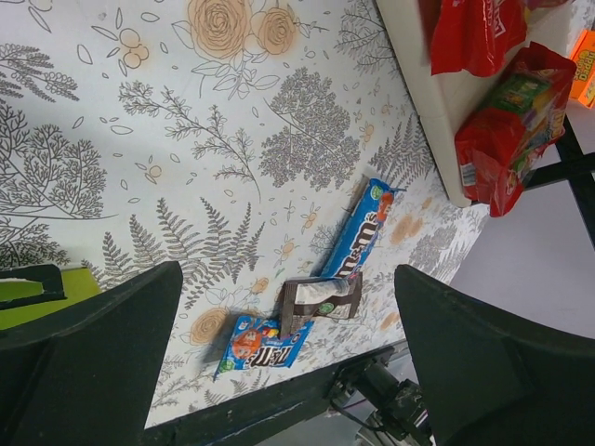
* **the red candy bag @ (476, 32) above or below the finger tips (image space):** Above.
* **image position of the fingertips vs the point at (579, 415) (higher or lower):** Higher.
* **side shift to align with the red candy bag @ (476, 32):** 130 millimeters to the right.
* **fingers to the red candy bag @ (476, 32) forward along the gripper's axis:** 185 millimeters.
